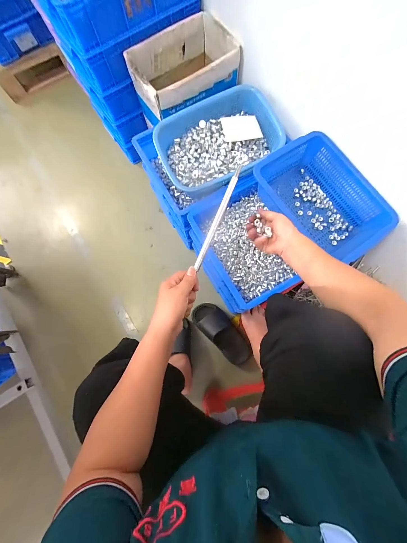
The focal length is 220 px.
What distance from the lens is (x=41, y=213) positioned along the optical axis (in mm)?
1071

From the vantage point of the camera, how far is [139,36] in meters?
0.647

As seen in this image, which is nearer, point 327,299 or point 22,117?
point 327,299

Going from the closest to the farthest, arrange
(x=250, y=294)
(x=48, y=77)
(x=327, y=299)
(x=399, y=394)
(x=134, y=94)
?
(x=399, y=394), (x=327, y=299), (x=250, y=294), (x=134, y=94), (x=48, y=77)

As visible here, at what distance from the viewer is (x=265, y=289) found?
0.593 meters

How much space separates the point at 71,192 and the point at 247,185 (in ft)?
3.476

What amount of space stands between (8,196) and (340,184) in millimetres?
1265

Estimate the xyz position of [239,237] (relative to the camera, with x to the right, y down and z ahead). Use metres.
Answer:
(0.102, -0.097, 0.617)

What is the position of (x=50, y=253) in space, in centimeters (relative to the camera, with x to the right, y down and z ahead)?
(-62.0, -7.2, 88.0)

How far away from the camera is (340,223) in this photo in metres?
0.600

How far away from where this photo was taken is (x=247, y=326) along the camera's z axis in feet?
2.166

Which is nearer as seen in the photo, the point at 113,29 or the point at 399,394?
the point at 399,394

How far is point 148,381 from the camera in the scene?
318 millimetres

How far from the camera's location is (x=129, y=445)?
0.285 meters

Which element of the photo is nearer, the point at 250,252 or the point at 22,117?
the point at 250,252

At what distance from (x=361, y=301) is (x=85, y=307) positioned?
889mm

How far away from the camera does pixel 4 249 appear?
0.928 metres

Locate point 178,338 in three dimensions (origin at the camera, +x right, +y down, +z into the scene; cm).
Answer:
(-8.5, 22.9, 74.4)

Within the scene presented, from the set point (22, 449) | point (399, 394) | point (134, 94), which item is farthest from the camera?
point (22, 449)

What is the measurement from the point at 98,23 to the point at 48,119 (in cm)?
71.6

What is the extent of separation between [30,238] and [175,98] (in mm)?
753

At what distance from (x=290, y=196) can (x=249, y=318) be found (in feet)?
1.232

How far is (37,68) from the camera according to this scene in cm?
105.9
